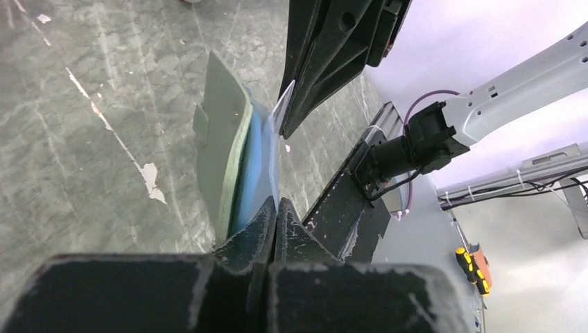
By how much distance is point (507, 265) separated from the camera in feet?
3.227

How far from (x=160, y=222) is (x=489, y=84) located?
1.374 ft

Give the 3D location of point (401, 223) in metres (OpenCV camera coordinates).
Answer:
(0.194, 0.100, 0.538)

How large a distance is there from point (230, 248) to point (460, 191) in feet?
2.657

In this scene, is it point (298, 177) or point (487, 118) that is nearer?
point (298, 177)

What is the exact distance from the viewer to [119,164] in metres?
0.210

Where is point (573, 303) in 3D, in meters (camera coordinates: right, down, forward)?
(0.886, 0.428, 0.941)

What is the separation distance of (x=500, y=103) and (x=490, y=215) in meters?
0.713

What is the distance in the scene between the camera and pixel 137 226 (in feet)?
0.672

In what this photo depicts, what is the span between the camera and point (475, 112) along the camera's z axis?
39.5cm

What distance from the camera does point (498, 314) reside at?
3.452 ft

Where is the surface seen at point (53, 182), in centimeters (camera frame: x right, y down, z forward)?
(-14.4, 0.8, 17.8)

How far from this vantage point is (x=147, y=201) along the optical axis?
0.708 ft

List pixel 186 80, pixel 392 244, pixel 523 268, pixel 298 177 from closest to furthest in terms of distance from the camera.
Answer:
1. pixel 186 80
2. pixel 298 177
3. pixel 392 244
4. pixel 523 268

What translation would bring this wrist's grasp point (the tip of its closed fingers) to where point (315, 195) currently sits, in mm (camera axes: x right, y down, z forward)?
(33, 17, 226)

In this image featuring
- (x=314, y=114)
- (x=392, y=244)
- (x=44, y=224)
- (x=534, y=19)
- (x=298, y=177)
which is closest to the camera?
(x=44, y=224)

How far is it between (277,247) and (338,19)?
0.125 meters

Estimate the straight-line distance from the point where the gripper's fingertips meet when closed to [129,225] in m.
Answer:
0.119

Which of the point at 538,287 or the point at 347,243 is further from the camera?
the point at 538,287

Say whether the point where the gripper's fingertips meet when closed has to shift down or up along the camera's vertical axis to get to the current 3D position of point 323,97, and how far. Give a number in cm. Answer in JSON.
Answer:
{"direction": "up", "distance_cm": 6.6}

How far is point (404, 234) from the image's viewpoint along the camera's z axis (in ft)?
1.766

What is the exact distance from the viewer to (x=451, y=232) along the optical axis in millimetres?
770

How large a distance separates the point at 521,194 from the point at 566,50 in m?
0.472

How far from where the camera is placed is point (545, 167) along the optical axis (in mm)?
668

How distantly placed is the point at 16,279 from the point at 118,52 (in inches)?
6.83

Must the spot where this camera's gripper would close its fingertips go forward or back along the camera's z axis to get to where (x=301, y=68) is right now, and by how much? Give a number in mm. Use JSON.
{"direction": "forward", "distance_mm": 26}

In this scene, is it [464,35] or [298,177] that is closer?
[298,177]
